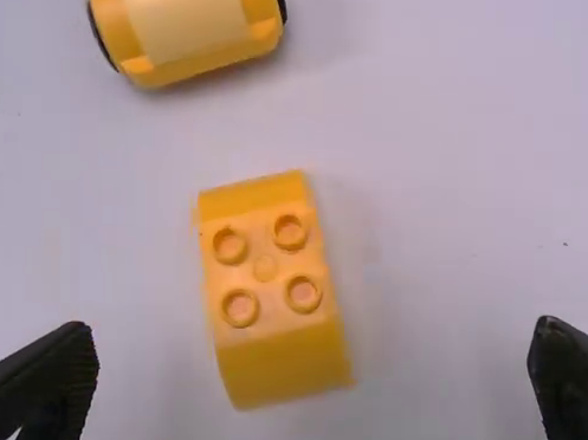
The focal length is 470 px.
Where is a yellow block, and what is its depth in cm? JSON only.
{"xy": [273, 312], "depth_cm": 11.3}
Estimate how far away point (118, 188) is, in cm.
15.3
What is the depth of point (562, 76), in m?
0.16
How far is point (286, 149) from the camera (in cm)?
15.5
